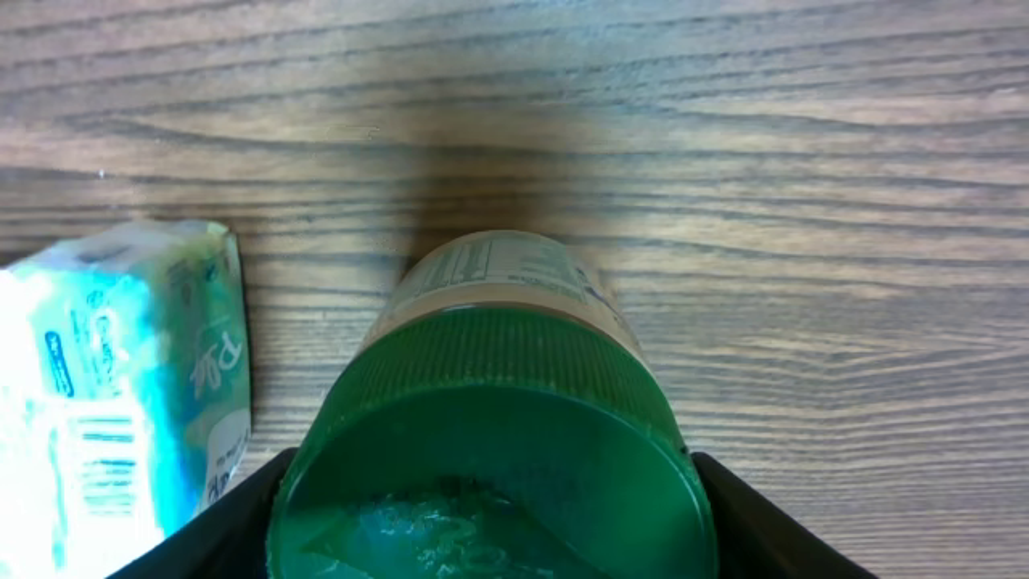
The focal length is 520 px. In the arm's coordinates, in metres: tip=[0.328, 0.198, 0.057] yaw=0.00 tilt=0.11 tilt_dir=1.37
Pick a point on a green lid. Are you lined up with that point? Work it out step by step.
Green lid: at (494, 404)
Going straight down, the gripper lands at: (505, 337)
Offset right in the picture ≈ -0.003 m
Offset up in the picture ≈ 0.027 m, ignoring height (the point only appears below the landing spot because of the viewpoint)
Picture right, in the arm's axes = (cos(yaw), sin(yaw)) = (cos(0.00), sin(0.00)) = (1.000, 0.000)
Picture up, in the arm's axes = (-sin(yaw), cos(yaw)) = (0.000, 1.000)
Move = offset right * picture right + offset up * picture up = -0.003 * (1.000, 0.000) + 0.027 * (0.000, 1.000) = (-0.003, 0.027) m
Goal = tip + move = (0.328, 0.198) + (-0.003, 0.027) = (0.325, 0.225) m
Distance to move = sqrt((-0.003)^2 + 0.027^2) = 0.027 m
Lined up (within 0.02 m)? 0.027 >= 0.02, so no
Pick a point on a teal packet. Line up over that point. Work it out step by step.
Teal packet: at (126, 361)
Going straight down, the gripper lands at: (505, 337)
Offset right in the picture ≈ -0.078 m
Offset up in the picture ≈ 0.015 m, ignoring height (the point only appears below the landing spot because of the viewpoint)
Picture right, in the arm's axes = (cos(yaw), sin(yaw)) = (cos(0.00), sin(0.00)) = (1.000, 0.000)
Picture up, in the arm's axes = (-sin(yaw), cos(yaw)) = (0.000, 1.000)
Move = offset right * picture right + offset up * picture up = -0.078 * (1.000, 0.000) + 0.015 * (0.000, 1.000) = (-0.078, 0.015) m
Goal = tip + move = (0.328, 0.198) + (-0.078, 0.015) = (0.250, 0.213) m
Distance to move = sqrt((-0.078)^2 + 0.015^2) = 0.079 m
Lined up already (within 0.02 m)? 0.079 >= 0.02, so no
